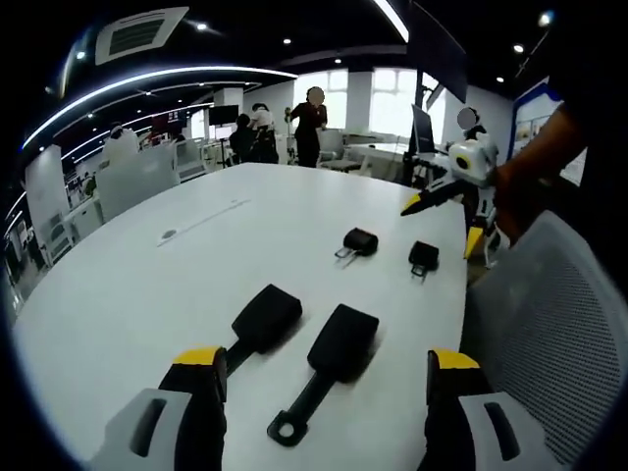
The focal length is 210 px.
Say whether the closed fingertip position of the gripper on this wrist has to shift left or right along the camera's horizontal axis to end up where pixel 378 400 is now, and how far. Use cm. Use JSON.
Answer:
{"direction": "right", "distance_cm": 4.9}

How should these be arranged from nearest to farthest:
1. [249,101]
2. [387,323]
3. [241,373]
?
[241,373]
[387,323]
[249,101]

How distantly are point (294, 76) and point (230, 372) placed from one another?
573.7cm

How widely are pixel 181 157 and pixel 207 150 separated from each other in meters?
1.51

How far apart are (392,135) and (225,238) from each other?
398.8cm

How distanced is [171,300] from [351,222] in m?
0.38

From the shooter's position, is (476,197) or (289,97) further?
(289,97)

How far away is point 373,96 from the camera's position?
10.680 ft

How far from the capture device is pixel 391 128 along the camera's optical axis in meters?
3.40

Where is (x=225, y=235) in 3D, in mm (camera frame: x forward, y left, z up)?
(399, 204, 30)

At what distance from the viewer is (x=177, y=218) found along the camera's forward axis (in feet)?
1.58

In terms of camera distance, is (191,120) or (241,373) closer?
(241,373)

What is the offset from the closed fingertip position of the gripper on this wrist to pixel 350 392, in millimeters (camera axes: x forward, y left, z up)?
(47, -23, -79)

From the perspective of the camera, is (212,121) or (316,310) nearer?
(316,310)

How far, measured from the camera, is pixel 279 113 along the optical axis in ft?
14.75

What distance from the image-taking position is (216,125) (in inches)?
107.68

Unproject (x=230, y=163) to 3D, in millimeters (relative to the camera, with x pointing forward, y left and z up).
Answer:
(3022, 1557, 1441)

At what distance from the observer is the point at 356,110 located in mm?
3551

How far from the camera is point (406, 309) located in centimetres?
24.8

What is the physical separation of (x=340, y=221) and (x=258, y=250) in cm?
18.8

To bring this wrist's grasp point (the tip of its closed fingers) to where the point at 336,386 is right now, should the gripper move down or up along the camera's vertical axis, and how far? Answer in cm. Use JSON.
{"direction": "down", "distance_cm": 7.4}

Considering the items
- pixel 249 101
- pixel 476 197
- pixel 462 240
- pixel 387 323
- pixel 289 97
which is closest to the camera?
pixel 387 323

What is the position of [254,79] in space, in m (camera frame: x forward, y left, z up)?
(3.986, 1.844, 4.573)

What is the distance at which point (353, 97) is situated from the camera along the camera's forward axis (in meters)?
3.44

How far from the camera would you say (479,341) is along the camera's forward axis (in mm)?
195

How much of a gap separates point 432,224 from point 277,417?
19.23 inches

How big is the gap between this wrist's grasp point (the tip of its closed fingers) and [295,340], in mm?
112
